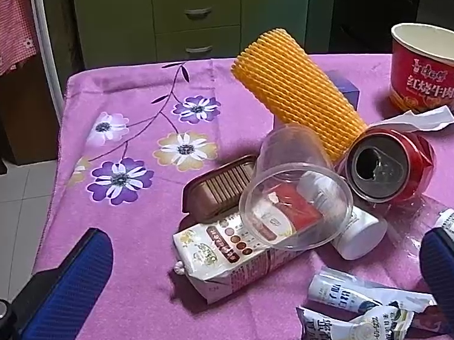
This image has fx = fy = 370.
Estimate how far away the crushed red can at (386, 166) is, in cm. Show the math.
True size ≈ 6.3 cm
Edge pixels: (368, 203), (404, 132)
Size in pixels = sqrt((404 - 368)^2 + (203 - 132)^2) = 80 px
Depth = focal length * true size / size in pixels = 370 * 6.3 / 80 = 29.1 cm
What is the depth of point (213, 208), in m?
0.289
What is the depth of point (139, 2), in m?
1.720
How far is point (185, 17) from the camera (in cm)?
185.3
